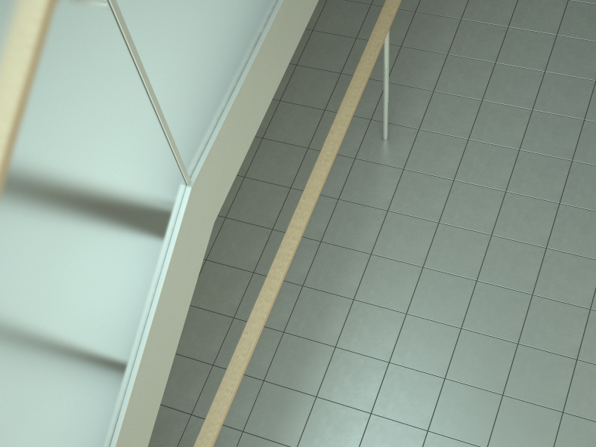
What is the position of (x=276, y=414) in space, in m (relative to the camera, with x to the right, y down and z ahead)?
(-0.12, 1.03, 3.46)

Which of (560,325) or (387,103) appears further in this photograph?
(387,103)

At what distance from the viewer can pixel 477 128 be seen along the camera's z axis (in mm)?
4440

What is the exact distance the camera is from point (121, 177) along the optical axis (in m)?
1.91

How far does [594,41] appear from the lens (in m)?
4.74

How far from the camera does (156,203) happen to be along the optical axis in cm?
211

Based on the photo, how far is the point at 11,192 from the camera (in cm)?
151

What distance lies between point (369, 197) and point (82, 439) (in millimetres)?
2710

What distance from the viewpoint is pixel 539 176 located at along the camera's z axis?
4.17 meters

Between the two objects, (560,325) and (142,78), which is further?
(560,325)

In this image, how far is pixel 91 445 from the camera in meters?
1.95

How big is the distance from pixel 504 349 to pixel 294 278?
130cm

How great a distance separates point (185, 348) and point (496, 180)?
216cm

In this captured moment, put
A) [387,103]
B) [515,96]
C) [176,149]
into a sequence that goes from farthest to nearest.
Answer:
[515,96]
[387,103]
[176,149]

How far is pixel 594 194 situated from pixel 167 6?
9.76ft

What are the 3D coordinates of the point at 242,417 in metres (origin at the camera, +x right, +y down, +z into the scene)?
(-0.32, 1.05, 3.47)

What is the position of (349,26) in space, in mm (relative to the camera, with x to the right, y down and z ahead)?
(362, -1303, 5097)

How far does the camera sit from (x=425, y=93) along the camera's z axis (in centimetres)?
466

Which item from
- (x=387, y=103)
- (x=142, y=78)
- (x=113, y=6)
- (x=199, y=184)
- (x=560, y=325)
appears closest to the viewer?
(x=113, y=6)

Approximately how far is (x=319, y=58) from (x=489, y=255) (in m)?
1.92

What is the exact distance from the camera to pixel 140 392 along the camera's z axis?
2.16 meters

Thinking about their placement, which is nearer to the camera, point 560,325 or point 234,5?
point 234,5

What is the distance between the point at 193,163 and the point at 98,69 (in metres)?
0.59
